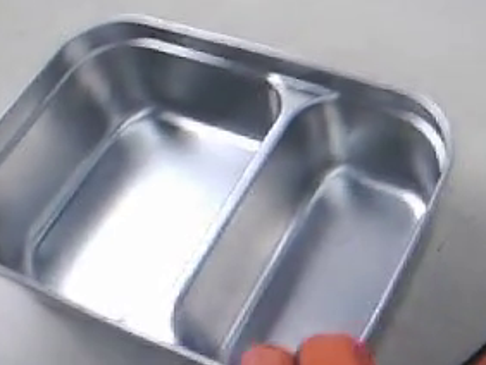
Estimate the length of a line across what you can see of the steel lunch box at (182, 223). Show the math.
Real span ≈ 15.1 cm
Endpoints: (144, 338), (242, 44)
Span in the image = √((242 - 144)² + (338 - 44)²) = 310 px
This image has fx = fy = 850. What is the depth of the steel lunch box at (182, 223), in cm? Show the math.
Depth = focal length × real span / span in the image = 850 × 15.1 / 310 = 41.4 cm
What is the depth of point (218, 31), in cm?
51.6
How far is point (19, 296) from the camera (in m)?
0.44
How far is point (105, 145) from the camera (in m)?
0.48
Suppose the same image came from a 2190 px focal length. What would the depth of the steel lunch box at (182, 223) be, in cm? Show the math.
Depth = focal length × real span / span in the image = 2190 × 15.1 / 310 = 106.7 cm
